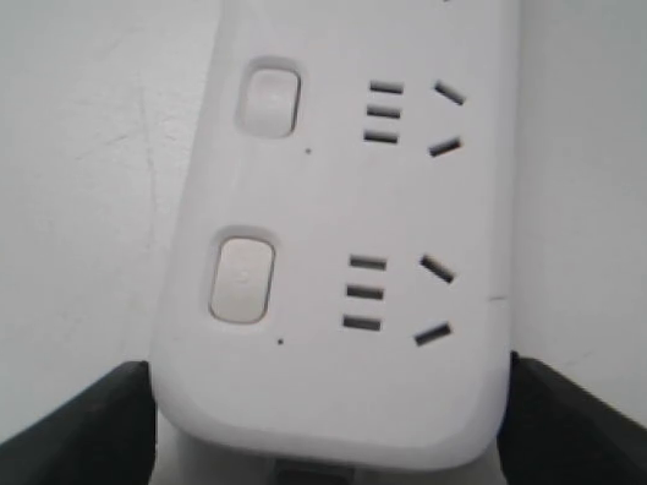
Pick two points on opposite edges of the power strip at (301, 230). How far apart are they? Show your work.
Physical size ≈ 6.1 cm
Edge pixels: (178, 227), (508, 236)
Size in pixels = √((508 − 178)² + (236 − 227)²) = 330 px
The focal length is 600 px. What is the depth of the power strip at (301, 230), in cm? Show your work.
Distance from the camera = focal length × physical size ÷ size in pixels = 600 × 6.1 ÷ 330 = 11.1 cm
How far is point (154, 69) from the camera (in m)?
0.168
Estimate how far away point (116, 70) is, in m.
0.167
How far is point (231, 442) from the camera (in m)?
0.100
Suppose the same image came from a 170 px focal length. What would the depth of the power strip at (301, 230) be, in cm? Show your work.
Distance from the camera = focal length × physical size ÷ size in pixels = 170 × 6.1 ÷ 330 = 3.1 cm
